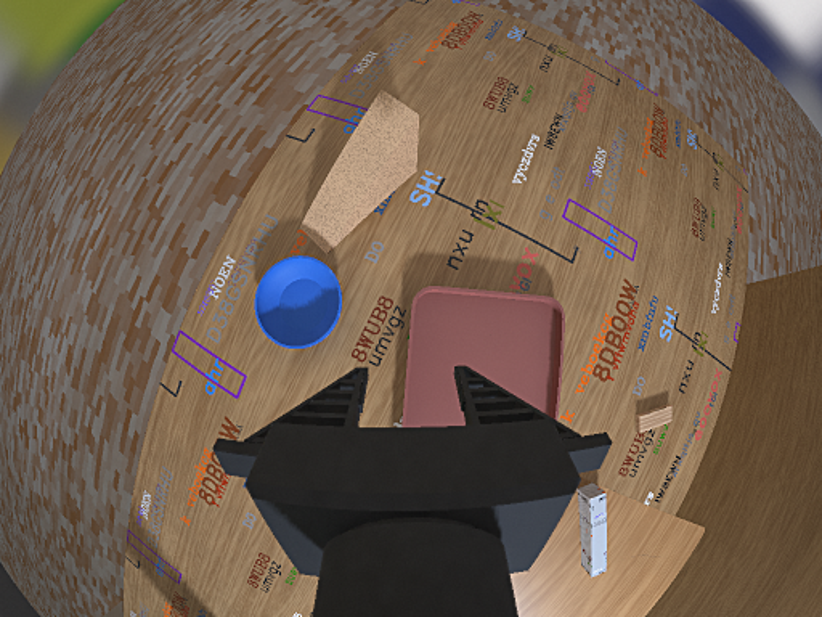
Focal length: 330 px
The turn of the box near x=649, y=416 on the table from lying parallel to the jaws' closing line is 5°.
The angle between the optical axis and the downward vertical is 7°.
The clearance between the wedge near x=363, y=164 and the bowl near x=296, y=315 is 2 cm.
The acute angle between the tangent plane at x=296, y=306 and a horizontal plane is 0°.
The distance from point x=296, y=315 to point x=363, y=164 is 15 cm.
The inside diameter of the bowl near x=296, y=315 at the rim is 8 cm.
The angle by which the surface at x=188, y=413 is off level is 0°.
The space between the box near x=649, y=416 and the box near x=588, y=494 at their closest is 8 cm.
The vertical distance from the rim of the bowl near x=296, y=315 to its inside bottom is 2 cm.
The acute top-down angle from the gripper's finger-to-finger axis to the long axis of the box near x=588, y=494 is 78°.
